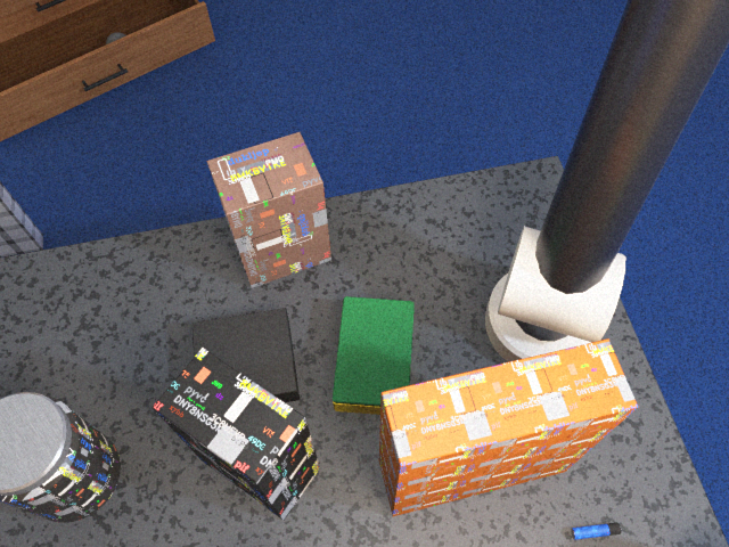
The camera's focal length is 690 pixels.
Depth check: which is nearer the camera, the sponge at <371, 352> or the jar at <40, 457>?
the jar
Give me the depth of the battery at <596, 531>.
0.628 meters
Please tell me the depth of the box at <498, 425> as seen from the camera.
0.474 meters
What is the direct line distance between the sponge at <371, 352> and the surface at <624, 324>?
0.279 meters
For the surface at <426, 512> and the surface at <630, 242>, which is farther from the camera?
the surface at <630, 242>
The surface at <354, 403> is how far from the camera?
0.667 meters
